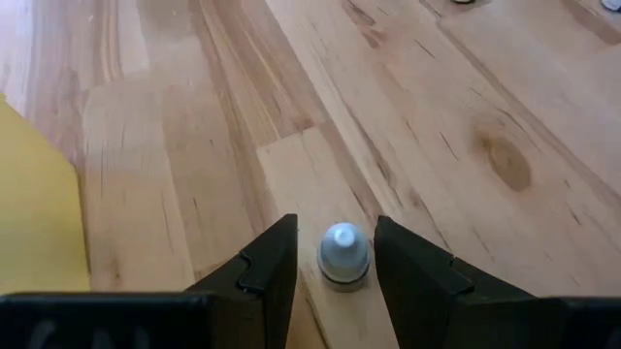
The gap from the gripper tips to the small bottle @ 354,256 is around 1 centimeter.
